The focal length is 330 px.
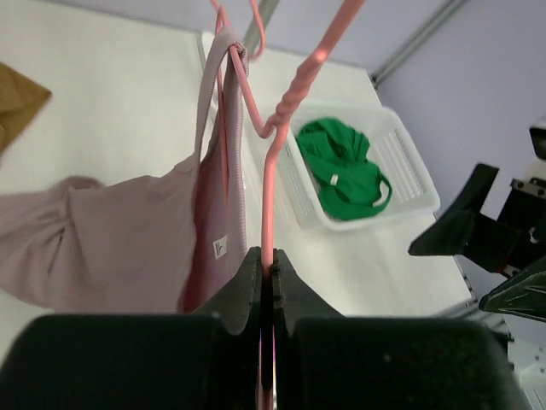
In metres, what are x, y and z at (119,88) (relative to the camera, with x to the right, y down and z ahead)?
(-0.263, -0.203, 0.561)

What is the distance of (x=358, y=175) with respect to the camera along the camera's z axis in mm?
649

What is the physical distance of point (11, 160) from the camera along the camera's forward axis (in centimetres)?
43.7

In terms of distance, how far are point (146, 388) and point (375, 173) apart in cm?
67.5

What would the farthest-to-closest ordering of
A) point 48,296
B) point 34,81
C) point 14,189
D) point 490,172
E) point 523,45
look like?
point 523,45 > point 34,81 > point 14,189 > point 48,296 > point 490,172

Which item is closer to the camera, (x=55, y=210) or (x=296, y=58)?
(x=55, y=210)

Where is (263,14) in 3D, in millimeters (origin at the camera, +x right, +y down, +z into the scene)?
(-16, -277, 471)

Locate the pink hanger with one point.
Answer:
(267, 196)

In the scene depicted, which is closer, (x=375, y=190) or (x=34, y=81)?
(x=34, y=81)

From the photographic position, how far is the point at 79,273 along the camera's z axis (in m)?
0.42

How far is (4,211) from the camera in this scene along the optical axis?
16.16 inches

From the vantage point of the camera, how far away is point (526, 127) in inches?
29.47

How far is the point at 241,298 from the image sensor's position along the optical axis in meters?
0.09

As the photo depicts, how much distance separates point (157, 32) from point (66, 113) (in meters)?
0.27

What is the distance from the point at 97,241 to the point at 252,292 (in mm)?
402

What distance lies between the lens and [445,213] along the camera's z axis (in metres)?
0.34

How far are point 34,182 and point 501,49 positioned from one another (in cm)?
98.2

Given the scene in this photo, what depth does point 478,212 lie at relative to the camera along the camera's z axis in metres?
0.34
